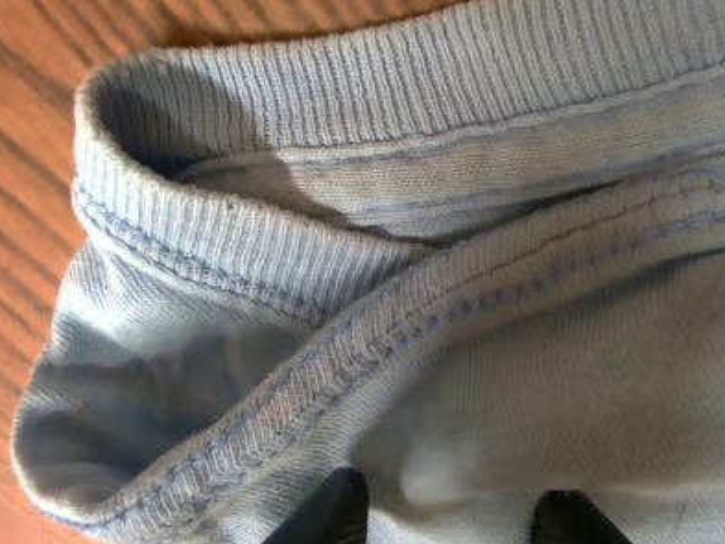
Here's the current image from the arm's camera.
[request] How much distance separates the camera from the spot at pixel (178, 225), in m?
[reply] 0.083 m.
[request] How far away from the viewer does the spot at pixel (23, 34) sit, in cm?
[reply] 8.2 cm.
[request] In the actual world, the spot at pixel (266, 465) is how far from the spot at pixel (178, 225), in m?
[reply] 0.040 m.
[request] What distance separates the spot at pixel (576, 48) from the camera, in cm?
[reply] 6.2 cm.
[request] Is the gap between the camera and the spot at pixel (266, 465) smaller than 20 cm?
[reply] Yes.
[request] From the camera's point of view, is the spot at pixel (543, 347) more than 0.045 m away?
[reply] Yes.
